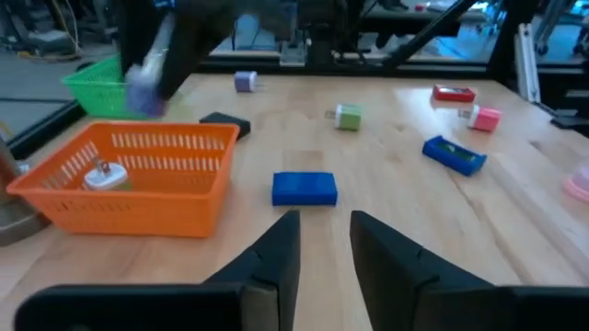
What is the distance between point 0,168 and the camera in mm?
238

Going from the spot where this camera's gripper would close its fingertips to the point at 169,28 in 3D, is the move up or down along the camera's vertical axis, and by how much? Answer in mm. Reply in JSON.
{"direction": "up", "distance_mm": 118}

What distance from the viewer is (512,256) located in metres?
0.245

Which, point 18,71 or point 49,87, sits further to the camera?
point 18,71

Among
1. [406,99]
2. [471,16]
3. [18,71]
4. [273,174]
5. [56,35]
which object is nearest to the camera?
[273,174]

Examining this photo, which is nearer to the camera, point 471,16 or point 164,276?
point 164,276

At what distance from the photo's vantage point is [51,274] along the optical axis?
221mm

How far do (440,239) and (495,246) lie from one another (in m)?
0.046

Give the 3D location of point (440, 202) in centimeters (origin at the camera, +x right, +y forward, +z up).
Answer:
(14.3, 29.7, -3.4)

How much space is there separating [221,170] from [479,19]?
2.974ft

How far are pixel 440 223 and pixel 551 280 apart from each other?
8.6 cm

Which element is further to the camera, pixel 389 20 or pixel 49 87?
pixel 49 87

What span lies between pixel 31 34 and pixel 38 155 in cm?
416.3

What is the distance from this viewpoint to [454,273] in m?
0.062

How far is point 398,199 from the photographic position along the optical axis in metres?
0.301

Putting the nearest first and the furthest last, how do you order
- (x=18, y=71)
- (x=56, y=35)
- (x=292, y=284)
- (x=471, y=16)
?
(x=292, y=284)
(x=471, y=16)
(x=18, y=71)
(x=56, y=35)

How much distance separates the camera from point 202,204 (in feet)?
0.714

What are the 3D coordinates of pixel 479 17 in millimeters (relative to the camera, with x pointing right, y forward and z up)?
(501, 812, 419)

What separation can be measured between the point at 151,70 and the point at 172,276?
0.506ft

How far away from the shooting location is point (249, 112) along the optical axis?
0.453 meters

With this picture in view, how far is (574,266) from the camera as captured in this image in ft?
0.782

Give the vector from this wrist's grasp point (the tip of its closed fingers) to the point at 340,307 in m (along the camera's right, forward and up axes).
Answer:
(0.020, 0.097, -0.077)

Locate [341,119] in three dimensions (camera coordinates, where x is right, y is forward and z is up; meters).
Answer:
(0.061, 0.406, 0.067)

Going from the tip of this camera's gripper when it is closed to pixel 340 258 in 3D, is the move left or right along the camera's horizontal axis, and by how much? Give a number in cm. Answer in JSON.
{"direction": "right", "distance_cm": 2.5}

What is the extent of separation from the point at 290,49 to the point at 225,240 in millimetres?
527

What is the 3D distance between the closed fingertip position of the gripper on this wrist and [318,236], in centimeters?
15.3

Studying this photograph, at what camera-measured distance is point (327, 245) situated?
25.0 cm
